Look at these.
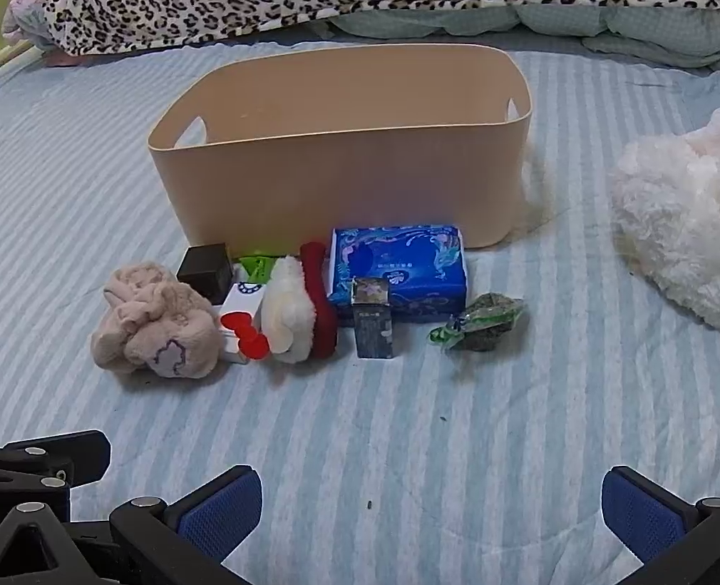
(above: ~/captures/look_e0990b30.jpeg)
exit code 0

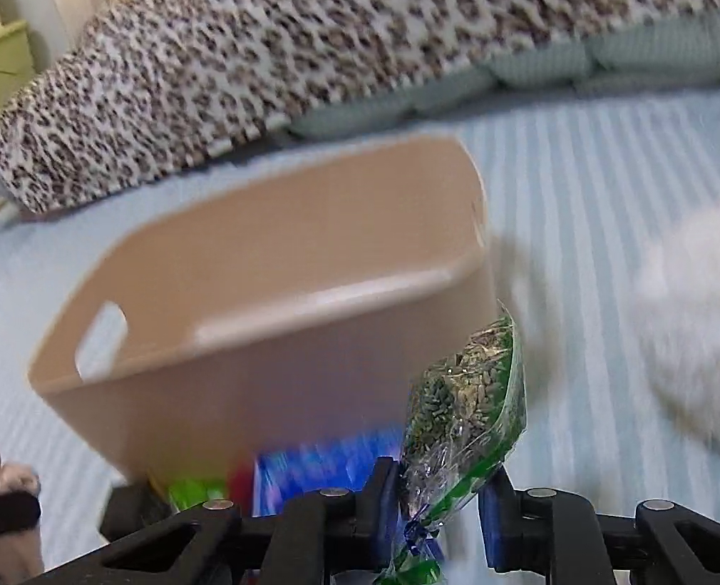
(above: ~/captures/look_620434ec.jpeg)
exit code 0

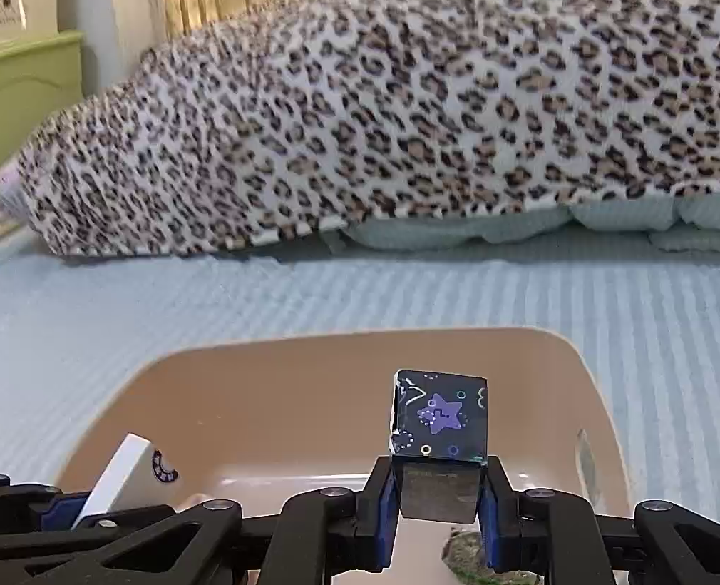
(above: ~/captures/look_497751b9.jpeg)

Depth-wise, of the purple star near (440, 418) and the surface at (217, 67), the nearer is the purple star near (440, 418).
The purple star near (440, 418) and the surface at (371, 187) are five hundred sixty-four millimetres apart.
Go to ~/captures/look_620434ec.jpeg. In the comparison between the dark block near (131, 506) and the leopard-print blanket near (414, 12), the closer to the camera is the dark block.
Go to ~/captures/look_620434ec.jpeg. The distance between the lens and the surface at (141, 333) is four hundred thirty-one millimetres.
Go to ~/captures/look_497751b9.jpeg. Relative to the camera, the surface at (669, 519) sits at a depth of seventy-four millimetres.
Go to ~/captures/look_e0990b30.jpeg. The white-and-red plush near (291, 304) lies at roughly three hundred thirty millimetres from the camera.
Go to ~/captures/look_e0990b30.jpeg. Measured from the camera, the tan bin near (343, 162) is three hundred sixty-four millimetres away.
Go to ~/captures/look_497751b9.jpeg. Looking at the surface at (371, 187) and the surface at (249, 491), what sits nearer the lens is the surface at (249, 491).
